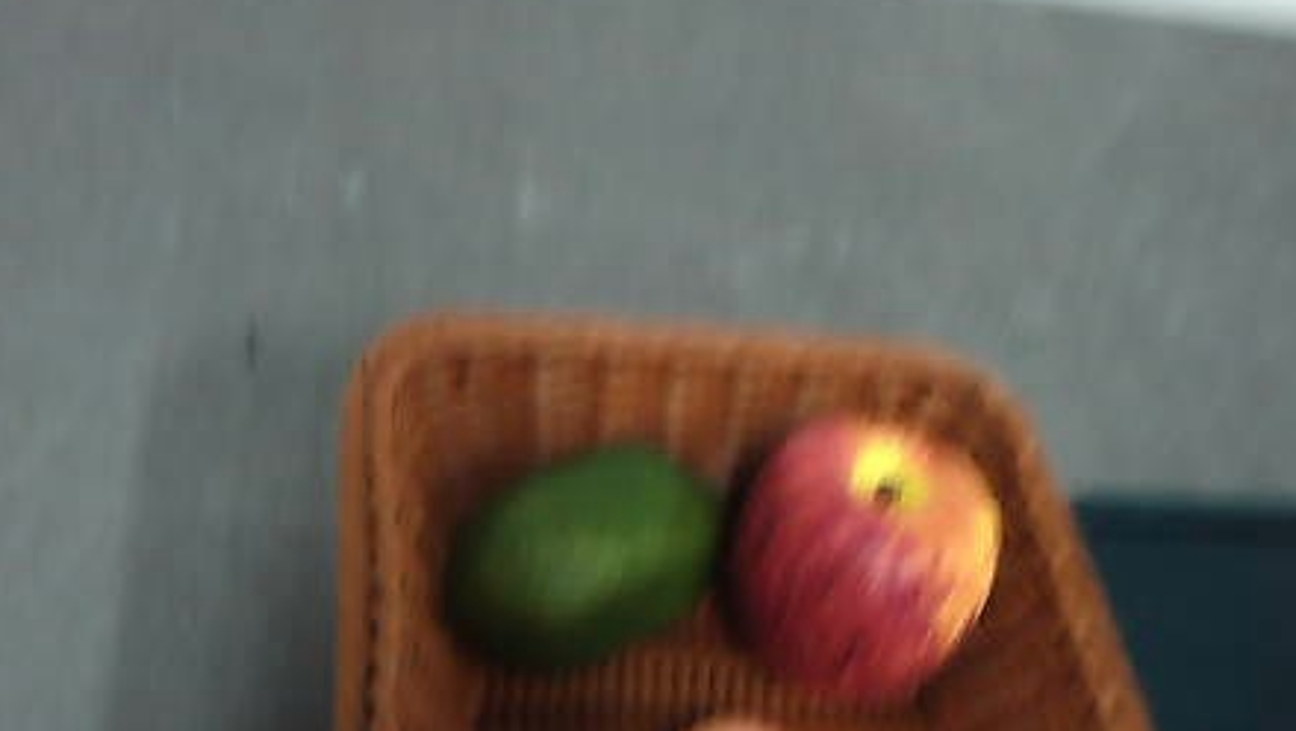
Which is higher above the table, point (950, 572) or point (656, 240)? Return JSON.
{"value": "point (950, 572)"}
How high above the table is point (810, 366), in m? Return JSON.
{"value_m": 0.064}
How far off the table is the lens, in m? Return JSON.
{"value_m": 0.336}
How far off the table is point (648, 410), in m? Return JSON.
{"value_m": 0.044}
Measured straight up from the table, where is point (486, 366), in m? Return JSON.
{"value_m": 0.056}
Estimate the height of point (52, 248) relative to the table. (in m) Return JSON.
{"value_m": 0.000}
